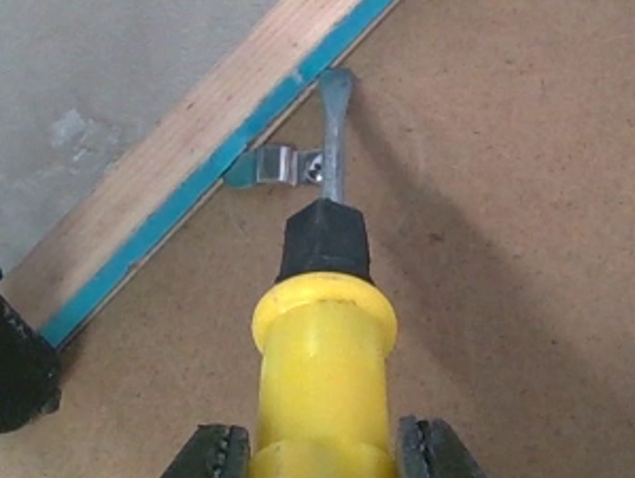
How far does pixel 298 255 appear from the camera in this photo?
114 millimetres

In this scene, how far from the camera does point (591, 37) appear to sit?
0.523ft

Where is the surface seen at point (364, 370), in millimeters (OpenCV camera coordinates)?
(6, 15, 100)

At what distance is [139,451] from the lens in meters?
0.152

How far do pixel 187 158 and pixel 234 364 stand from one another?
0.136 ft

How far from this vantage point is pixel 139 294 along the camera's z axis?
16.4cm

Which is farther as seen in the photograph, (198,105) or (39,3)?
(39,3)

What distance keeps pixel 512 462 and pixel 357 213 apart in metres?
0.050

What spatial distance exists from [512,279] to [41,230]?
10.0cm

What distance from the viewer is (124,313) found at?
0.164 m

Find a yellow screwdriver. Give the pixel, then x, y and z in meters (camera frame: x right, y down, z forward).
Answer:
(317, 379), at (0.000, 0.016, 0.098)

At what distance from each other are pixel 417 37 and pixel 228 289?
0.210 ft

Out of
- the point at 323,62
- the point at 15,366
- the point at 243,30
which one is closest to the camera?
the point at 15,366

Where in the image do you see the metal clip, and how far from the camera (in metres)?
[275, 171], 0.159 metres

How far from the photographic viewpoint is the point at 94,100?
18.9 centimetres

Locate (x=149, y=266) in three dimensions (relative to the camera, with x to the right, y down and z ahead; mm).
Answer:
(-33, 5, 166)

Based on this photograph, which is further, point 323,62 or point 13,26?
point 13,26

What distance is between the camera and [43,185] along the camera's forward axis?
184mm

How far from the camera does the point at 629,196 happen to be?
0.147 meters
